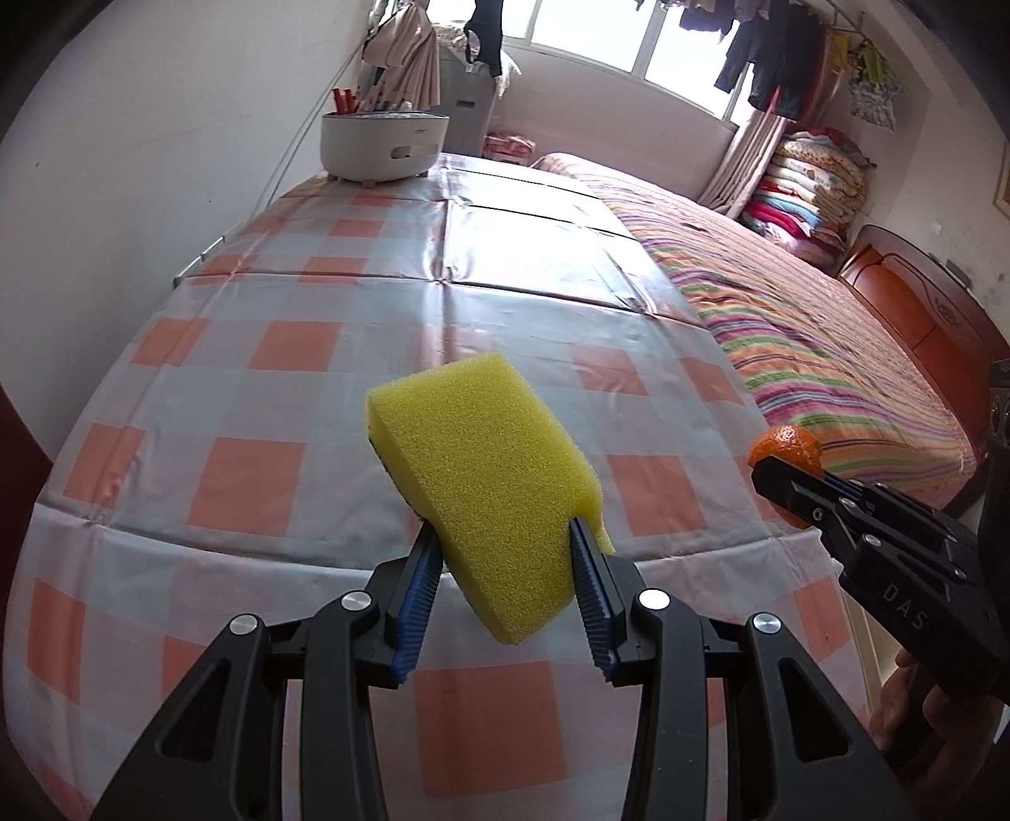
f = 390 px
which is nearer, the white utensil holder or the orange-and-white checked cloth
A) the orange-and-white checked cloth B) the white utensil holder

A) the orange-and-white checked cloth

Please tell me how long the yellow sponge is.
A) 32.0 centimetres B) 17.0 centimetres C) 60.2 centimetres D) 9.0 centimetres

D) 9.0 centimetres

